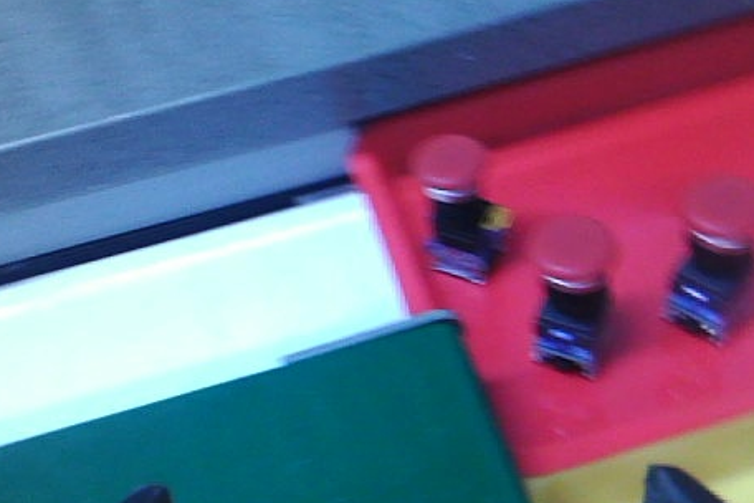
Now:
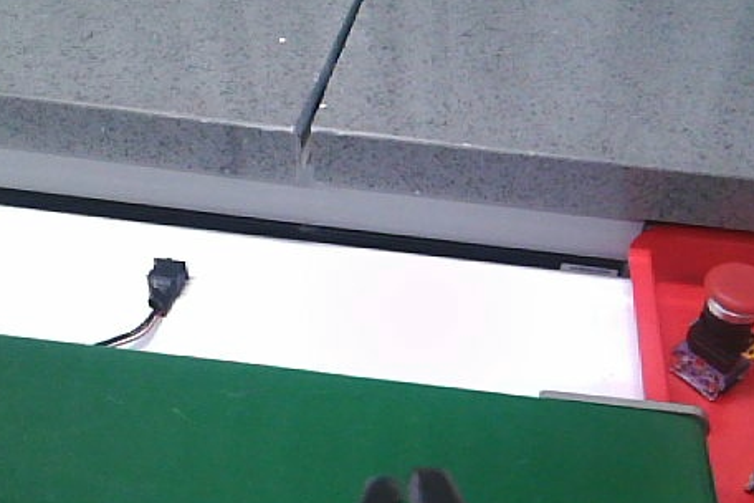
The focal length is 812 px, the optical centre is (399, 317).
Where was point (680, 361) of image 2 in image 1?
[436, 256]
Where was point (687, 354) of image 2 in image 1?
[437, 248]
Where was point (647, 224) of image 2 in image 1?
[356, 126]
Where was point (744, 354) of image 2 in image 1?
[486, 226]
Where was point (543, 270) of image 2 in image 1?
[277, 213]
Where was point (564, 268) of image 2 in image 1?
[299, 202]
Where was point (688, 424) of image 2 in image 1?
[439, 331]
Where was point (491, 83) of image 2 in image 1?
[128, 37]
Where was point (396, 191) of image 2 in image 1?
[69, 197]
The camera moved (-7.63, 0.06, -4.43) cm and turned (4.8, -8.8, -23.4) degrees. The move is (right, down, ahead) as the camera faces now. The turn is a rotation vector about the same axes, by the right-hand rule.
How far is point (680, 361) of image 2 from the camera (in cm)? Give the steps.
Same point in image 1: (436, 256)
Lens distortion: small
Without the rotation = (436, 256) rotated by (-4.8, 8.8, 23.4) degrees = (567, 367)
Shift in x = 567 - 680 = -113 px
Pixels from centre = 567 - 399 = 168 px
Depth = (focal length * move right - pixels from centre * move ahead) / shift = (812 * (-7.63) - 168 * (-4.43)) / (-113) = (-6195.56 - (-744.24)) / (-113) = -5451.32 / (-113) = 48.2 cm
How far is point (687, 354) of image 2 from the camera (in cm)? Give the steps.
Same point in image 1: (437, 248)
Lens distortion: small
Without the rotation = (437, 248) rotated by (-4.8, 8.8, 23.4) degrees = (571, 360)
Shift in x = 571 - 687 = -116 px
Pixels from centre = 571 - 399 = 172 px
Depth = (focal length * move right - pixels from centre * move ahead) / shift = (812 * (-7.63) - 172 * (-4.43)) / (-116) = (-6195.56 - (-761.96)) / (-116) = -5433.6 / (-116) = 46.8 cm
